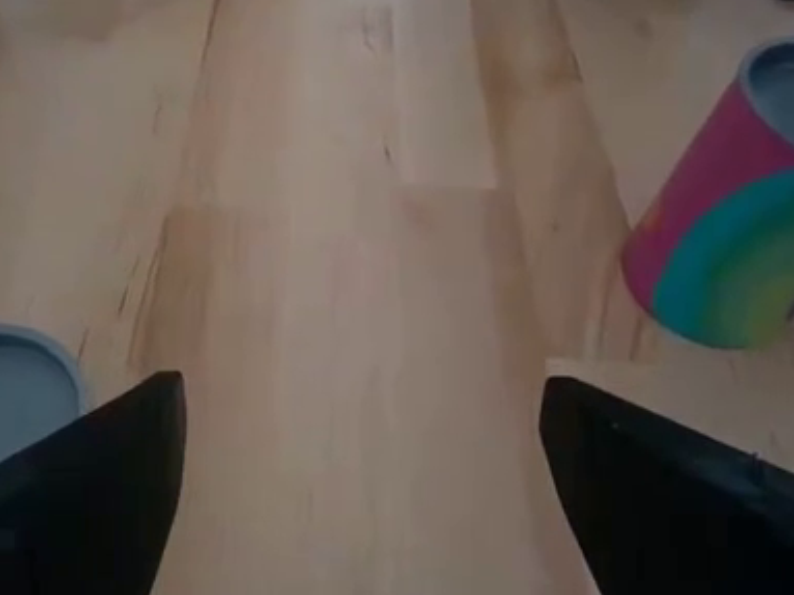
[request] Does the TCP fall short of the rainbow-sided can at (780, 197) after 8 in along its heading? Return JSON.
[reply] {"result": false}
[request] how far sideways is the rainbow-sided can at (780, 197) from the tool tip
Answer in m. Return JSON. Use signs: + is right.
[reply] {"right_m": 0.120}
